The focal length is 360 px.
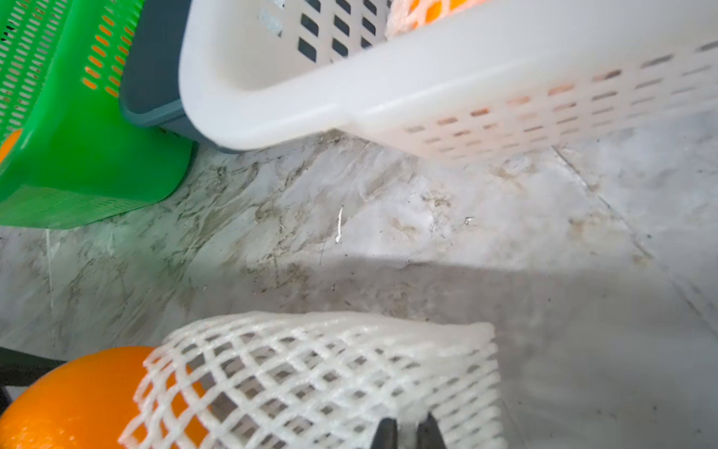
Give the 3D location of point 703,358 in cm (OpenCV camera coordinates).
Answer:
(10.8, 3.9, 10.0)

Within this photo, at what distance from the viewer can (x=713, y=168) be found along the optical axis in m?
0.11

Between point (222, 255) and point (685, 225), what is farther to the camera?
point (222, 255)

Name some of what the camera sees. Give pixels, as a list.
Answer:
- foam net (323,384)

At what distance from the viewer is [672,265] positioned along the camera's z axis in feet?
0.36

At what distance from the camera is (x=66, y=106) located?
0.22 meters

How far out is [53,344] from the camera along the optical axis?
1.165 ft

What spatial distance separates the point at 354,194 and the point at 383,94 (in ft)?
0.45

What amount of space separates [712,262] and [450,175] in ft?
0.34

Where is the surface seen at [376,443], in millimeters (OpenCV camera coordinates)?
(4, 45, 80)

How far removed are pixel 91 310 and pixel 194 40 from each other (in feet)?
0.99

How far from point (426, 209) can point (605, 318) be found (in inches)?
3.38

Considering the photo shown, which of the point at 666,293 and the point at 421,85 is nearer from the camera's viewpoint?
the point at 421,85

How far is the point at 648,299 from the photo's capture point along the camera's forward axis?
112 millimetres

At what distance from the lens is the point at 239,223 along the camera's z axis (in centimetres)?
25.3

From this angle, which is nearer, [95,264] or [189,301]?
[189,301]

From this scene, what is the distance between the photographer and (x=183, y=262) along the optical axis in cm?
27.7

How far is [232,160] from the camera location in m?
0.28
